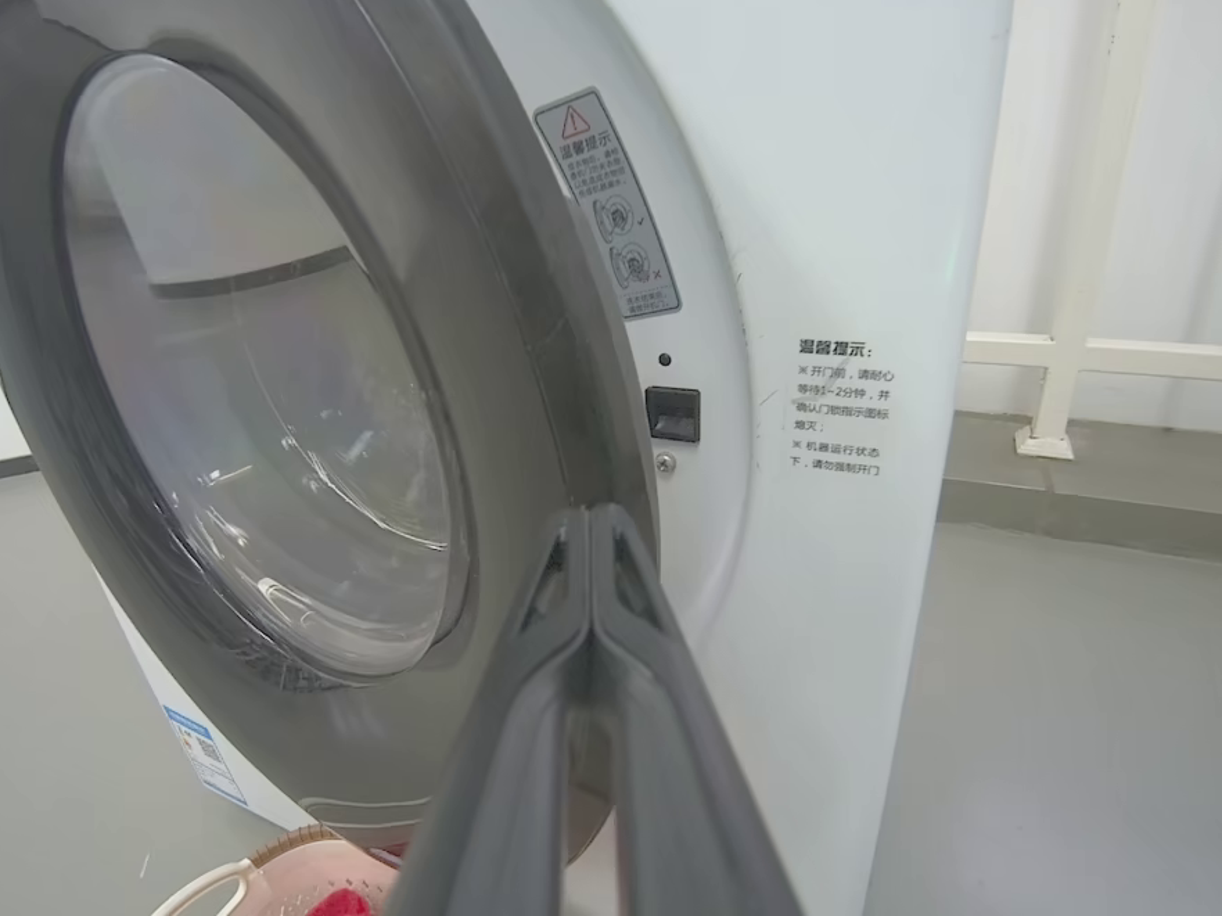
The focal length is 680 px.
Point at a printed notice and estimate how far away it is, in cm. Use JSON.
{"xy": [577, 128], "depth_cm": 24.5}
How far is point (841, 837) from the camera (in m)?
0.312
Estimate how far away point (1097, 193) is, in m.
0.907
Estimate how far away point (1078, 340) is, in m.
0.988
